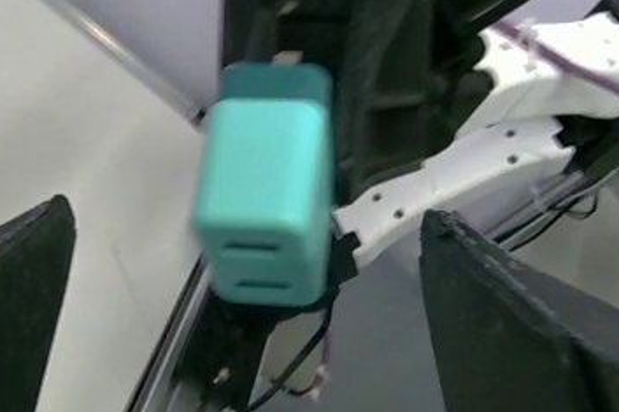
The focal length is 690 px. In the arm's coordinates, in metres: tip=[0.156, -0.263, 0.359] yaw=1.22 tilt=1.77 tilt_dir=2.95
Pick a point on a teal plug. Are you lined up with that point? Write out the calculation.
Teal plug: at (265, 183)
Where the gripper would land if lowered straight down: (245, 221)
Gap right in the image ~ -0.003 m
Gap up in the image ~ 0.000 m
Image right, in the arm's axes = (cos(yaw), sin(yaw)) = (cos(1.22), sin(1.22)) = (0.344, 0.939)
Image up, in the arm's axes = (-sin(yaw), cos(yaw)) = (-0.939, 0.344)
Move = gap right * image right + gap up * image up = -0.003 * (0.344, 0.939) + 0.000 * (-0.939, 0.344) = (-0.001, -0.003) m
Target = tip + move = (0.156, -0.263) + (-0.001, -0.003) = (0.155, -0.266) m
Length of the move = sqrt((-0.001)**2 + (-0.003)**2) = 0.003 m
Lined up (within 0.02 m)? 0.003 < 0.02, so yes
